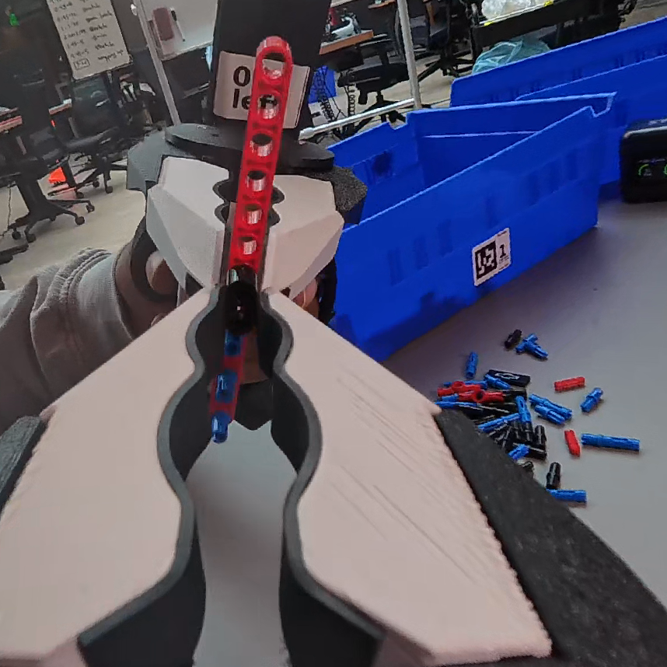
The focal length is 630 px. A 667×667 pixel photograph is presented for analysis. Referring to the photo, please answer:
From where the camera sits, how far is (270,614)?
26.4 centimetres

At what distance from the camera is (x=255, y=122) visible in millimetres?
134

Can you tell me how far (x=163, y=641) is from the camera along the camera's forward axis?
0.068 metres

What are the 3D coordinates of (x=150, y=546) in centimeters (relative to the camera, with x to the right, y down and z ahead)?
(-2.3, 2.5, 7.1)

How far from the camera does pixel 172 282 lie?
0.246 metres

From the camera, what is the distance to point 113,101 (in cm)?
458.3

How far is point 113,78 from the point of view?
4.495 m

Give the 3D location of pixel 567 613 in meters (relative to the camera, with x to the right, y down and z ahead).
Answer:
(0.024, 0.030, 0.071)

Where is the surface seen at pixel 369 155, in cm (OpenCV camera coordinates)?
(2.6, -17.5, 63.1)

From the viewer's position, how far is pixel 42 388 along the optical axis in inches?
14.93

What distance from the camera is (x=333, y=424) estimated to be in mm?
94

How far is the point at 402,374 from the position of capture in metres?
0.414
